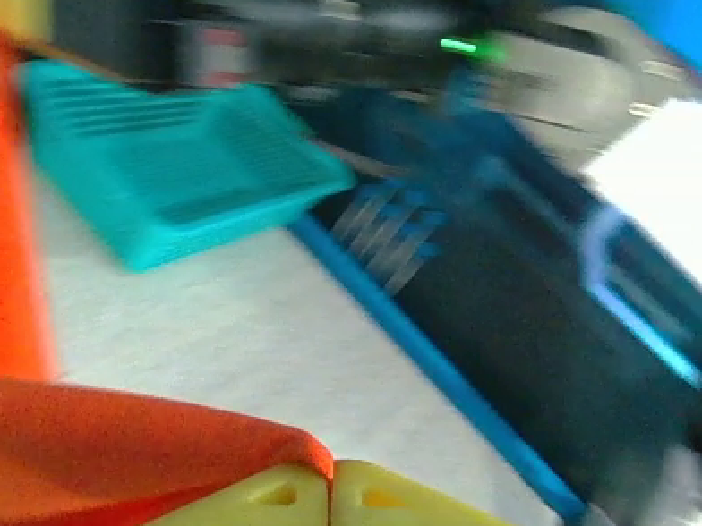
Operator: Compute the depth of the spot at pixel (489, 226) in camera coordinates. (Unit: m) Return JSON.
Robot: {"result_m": 0.862}
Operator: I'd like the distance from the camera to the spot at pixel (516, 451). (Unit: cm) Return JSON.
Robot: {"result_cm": 88.2}
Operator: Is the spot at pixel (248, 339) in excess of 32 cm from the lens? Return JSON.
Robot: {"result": true}
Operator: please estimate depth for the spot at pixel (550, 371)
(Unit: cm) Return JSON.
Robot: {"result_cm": 86.2}
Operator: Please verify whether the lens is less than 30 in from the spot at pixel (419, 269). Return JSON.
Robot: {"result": false}
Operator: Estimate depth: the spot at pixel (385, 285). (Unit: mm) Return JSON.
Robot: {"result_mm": 960}
